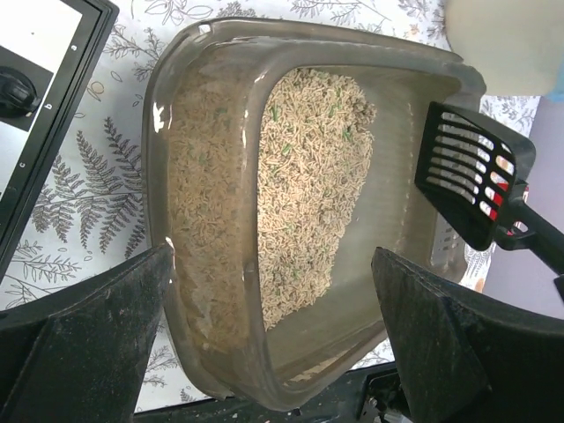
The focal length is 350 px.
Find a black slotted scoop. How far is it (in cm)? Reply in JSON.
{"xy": [474, 163], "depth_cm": 28.8}
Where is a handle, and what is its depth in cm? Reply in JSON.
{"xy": [541, 238], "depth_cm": 22.5}
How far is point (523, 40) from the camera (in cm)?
37.1
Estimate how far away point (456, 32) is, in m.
0.416
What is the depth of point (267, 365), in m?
0.179
